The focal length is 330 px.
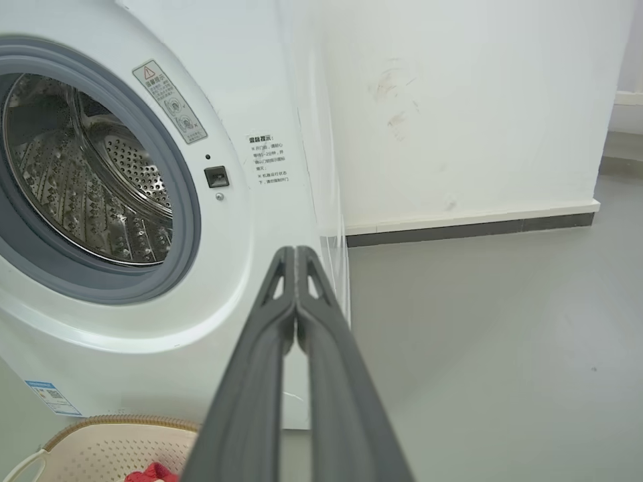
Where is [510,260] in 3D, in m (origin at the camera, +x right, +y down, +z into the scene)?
(0.487, 0.051, 0.900)

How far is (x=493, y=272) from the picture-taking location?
871mm

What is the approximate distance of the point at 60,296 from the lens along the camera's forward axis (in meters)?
0.460

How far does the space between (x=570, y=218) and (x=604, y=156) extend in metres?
0.474

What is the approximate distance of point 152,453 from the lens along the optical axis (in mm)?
499

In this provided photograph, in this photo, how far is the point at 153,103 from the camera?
1.000 feet

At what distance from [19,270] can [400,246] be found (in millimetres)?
899

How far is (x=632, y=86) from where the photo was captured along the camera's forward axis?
1.220m

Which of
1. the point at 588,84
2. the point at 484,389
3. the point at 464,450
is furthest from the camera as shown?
the point at 588,84

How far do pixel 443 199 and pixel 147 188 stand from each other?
78.5 cm

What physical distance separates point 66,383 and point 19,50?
1.812 ft

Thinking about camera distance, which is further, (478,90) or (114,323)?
(478,90)

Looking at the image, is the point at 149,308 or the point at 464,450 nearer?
the point at 149,308

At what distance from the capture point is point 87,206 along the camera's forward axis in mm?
685

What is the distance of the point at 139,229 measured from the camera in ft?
2.410

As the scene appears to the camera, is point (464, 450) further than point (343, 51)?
No

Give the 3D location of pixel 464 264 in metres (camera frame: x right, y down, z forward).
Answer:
(0.377, 0.061, 0.913)

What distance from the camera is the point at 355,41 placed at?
2.541 ft

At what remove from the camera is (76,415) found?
0.619 metres

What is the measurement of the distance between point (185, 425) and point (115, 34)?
49.2cm

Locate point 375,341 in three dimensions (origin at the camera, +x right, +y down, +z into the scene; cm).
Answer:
(11.6, 22.0, 73.9)

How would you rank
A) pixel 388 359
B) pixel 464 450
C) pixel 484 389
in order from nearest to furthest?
pixel 464 450, pixel 484 389, pixel 388 359

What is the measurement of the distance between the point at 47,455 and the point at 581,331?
0.964m
